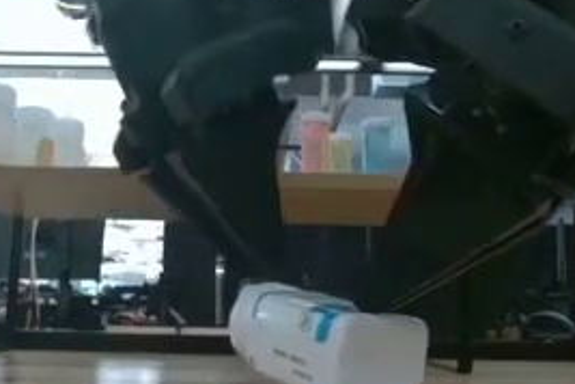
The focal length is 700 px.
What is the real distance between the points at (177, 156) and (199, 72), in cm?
5.1
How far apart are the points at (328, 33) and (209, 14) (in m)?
0.06
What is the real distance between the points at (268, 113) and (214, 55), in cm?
5.0
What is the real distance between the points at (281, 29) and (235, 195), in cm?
8.1
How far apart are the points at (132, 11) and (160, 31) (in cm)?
1.5
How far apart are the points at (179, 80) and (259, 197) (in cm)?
8.2
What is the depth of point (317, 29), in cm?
34.1
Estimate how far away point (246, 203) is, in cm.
31.8
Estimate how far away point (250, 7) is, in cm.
33.0
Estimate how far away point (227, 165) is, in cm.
31.5
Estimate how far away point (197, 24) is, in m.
0.32
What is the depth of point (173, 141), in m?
0.37
